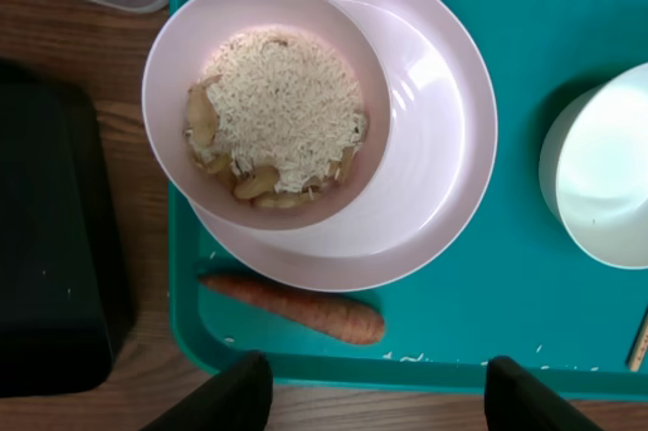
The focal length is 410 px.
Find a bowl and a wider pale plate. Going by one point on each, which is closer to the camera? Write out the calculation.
Bowl: pixel (206, 23), depth ≈ 20.1 cm
Wider pale plate: pixel (360, 250), depth ≈ 27.1 cm
Comparison: 20.1 < 27.1
Closer to the camera: bowl
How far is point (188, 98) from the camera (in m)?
0.219
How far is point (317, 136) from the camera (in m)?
0.229
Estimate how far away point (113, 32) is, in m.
0.228
